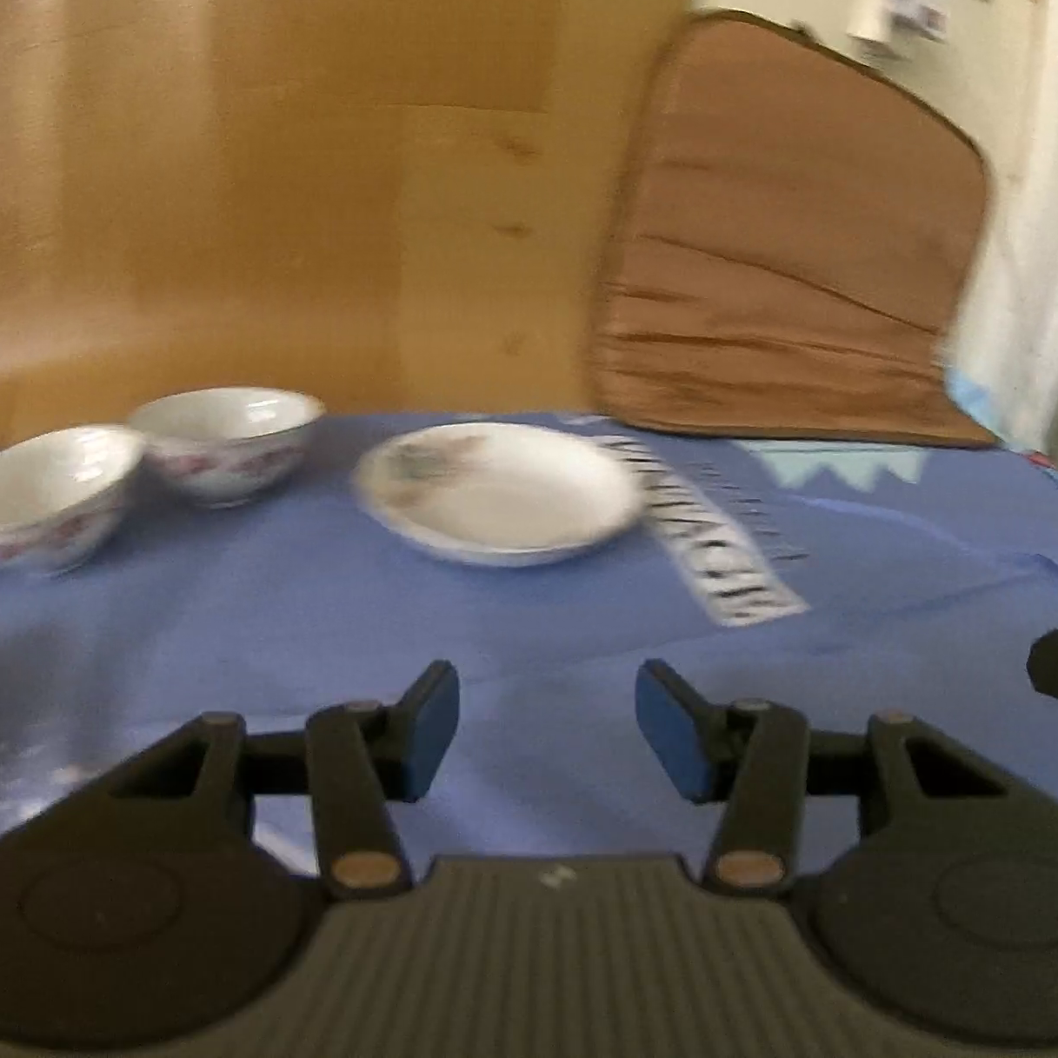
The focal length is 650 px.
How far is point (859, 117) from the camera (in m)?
0.382
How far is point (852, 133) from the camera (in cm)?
38.9
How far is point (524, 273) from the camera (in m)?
0.415
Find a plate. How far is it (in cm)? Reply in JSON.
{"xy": [507, 494], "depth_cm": 30.0}
